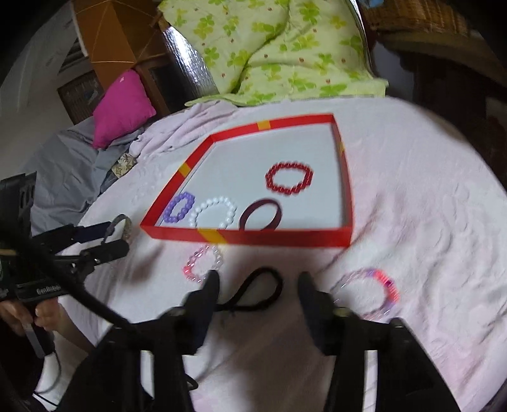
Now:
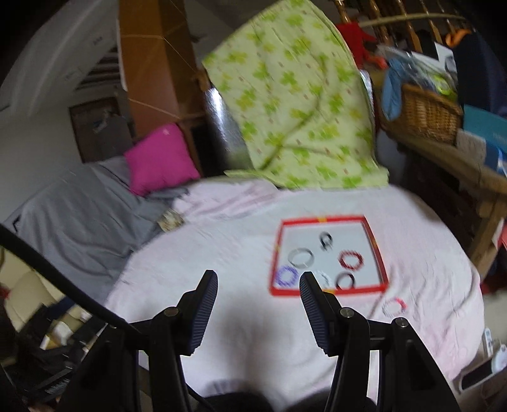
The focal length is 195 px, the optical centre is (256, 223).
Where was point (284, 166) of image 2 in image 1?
[251, 85]
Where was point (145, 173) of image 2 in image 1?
[104, 124]
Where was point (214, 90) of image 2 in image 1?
[172, 28]
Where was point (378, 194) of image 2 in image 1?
[370, 101]
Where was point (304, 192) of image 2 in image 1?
[267, 105]
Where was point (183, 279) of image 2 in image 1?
hidden
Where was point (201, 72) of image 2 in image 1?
[159, 16]
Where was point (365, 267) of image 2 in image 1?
[314, 191]
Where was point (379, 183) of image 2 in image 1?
[373, 92]
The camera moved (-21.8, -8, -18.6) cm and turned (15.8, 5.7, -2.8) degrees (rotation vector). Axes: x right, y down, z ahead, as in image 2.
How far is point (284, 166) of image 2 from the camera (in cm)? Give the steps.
Same point in image 1: (251, 85)
Lens distortion: too large to triangulate
Depth by eye ≈ 99.3 cm
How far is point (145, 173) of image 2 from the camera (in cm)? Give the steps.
Same point in image 1: (104, 124)
Lens distortion: too large to triangulate
Depth by eye ≈ 85.9 cm
